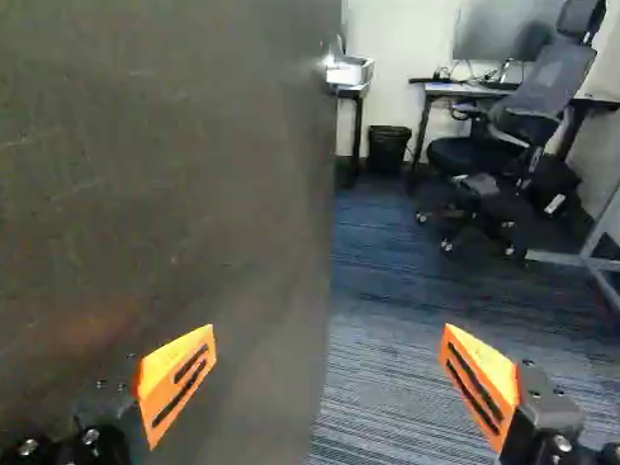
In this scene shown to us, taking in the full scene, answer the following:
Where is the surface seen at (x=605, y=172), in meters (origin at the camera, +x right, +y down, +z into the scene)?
(1.955, -0.395, 1.962)

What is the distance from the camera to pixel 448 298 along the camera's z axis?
4.793 ft

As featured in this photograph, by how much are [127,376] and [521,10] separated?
2928mm

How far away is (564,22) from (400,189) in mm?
1369

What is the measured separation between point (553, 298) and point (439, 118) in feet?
5.92

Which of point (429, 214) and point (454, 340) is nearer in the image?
point (454, 340)

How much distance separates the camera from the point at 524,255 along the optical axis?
1.70m

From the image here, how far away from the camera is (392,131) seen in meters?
2.71

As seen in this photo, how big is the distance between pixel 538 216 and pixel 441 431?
1970 millimetres

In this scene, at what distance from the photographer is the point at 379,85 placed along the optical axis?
2717 millimetres

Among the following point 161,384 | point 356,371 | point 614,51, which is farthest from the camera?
point 614,51

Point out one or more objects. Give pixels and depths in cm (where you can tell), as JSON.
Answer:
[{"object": "office chair", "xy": [519, 112]}, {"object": "dark door", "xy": [132, 138]}, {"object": "bin", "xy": [389, 148], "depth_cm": 272.1}, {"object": "desk", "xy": [449, 91], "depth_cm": 218.3}]

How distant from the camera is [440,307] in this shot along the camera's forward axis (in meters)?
1.42

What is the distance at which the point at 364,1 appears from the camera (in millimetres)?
2466

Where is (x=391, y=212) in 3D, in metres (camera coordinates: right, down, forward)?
(0.596, -0.145, 2.248)

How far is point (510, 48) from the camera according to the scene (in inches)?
87.57

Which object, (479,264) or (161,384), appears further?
(479,264)

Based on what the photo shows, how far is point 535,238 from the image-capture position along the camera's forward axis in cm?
194.0
